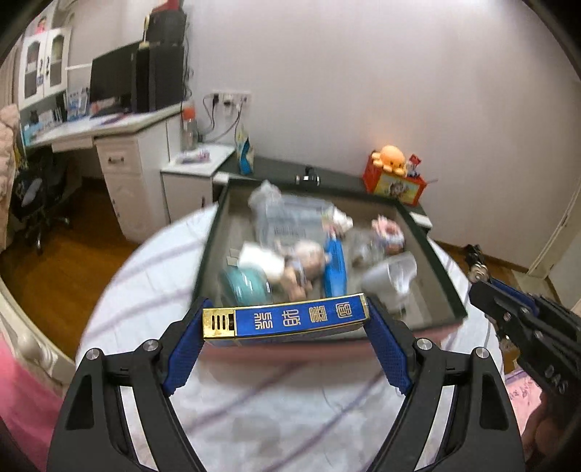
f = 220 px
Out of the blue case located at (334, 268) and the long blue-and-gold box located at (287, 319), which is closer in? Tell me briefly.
The long blue-and-gold box, I think.
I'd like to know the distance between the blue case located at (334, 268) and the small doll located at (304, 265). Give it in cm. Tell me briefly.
Somewhere around 5.3 centimeters.
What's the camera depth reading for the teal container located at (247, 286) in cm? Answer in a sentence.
It's roughly 18.5 centimeters from the lens.
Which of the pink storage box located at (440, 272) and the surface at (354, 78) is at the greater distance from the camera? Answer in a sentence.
The more distant is the surface at (354, 78).
